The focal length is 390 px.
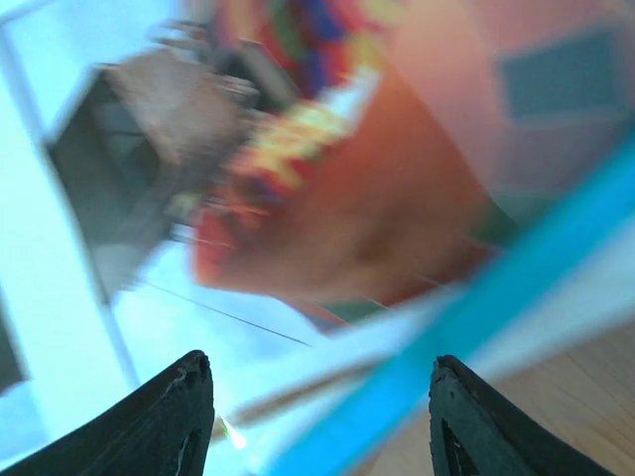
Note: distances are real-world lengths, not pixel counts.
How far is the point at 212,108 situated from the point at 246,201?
0.053 m

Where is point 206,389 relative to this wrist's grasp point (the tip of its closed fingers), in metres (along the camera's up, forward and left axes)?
(-0.004, -0.003, 0.028)

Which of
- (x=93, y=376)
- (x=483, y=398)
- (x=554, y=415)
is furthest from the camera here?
(x=93, y=376)

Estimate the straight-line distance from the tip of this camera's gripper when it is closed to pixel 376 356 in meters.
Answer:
0.095

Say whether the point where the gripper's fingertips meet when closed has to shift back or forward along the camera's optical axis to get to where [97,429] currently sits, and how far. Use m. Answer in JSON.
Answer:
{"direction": "back", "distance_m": 0.038}

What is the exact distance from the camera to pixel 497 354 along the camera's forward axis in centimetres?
17.9

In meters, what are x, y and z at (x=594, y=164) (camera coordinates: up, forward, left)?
(0.034, 0.179, -0.129)

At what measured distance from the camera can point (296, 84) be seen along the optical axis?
0.643 feet

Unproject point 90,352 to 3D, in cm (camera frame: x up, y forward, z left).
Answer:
(-6.0, 19.9, 11.7)

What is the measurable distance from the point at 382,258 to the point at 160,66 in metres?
0.155

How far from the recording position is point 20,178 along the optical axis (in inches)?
8.34

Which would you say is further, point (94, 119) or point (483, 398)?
point (94, 119)

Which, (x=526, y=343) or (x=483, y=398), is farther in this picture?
(x=526, y=343)

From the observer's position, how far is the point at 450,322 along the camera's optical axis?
17.8 centimetres

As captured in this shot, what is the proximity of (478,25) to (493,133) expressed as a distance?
0.178 feet

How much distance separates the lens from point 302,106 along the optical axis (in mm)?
195

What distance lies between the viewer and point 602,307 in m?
0.175

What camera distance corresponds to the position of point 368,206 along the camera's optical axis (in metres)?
0.188

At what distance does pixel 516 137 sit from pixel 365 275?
0.098m

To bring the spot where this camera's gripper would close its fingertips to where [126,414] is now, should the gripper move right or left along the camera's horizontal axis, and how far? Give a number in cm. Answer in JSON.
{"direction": "left", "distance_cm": 3.2}

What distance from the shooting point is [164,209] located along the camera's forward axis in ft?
0.657

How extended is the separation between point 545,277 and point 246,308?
0.461 ft

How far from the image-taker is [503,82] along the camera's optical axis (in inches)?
7.33

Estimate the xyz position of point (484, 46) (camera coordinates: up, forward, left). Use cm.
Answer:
(9.3, 18.7, -8.2)

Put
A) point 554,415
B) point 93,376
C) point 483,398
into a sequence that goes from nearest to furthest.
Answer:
point 483,398 < point 554,415 < point 93,376

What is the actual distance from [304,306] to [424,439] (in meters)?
0.084

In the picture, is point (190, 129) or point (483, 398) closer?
point (483, 398)
